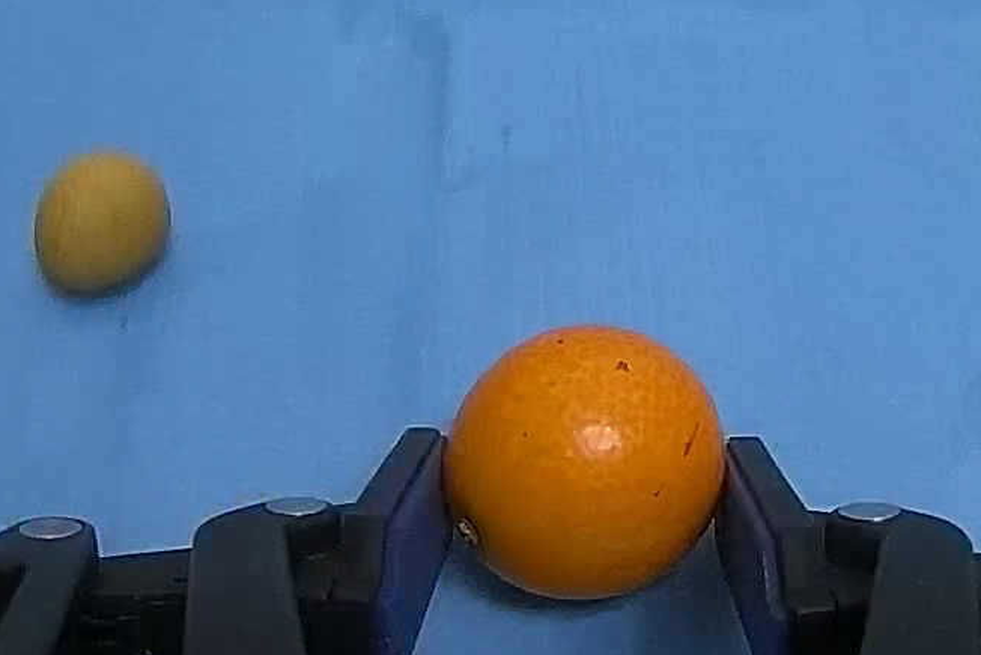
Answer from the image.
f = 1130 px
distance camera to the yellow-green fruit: 8in
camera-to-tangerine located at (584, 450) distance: 5in
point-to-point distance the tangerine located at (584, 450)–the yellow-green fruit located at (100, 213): 5in
